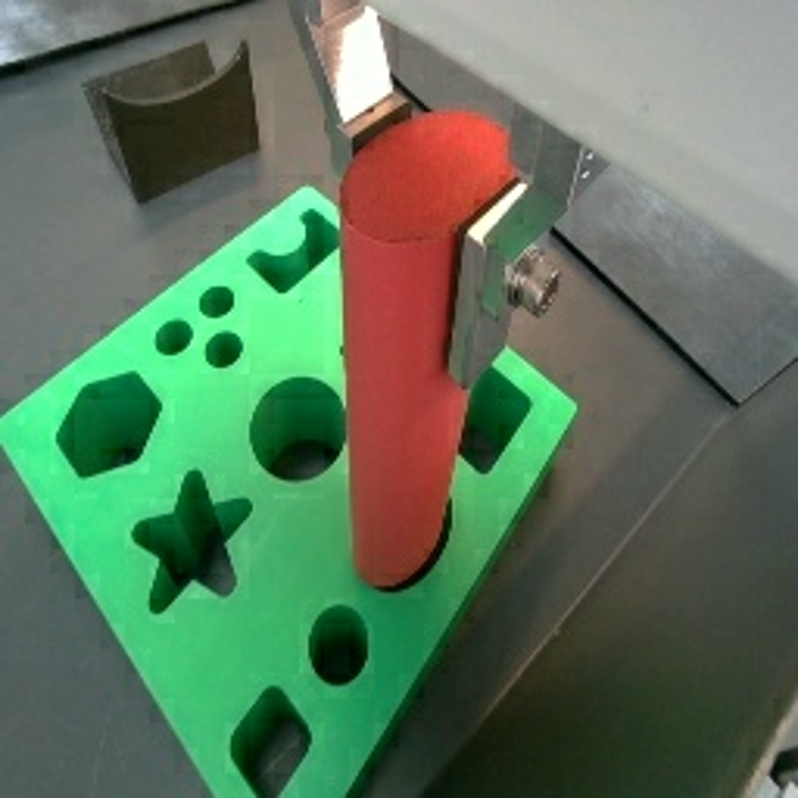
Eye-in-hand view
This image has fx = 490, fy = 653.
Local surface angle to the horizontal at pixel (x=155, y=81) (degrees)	51
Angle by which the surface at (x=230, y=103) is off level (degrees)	89
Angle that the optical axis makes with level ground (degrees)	52
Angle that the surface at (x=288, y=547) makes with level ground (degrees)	1
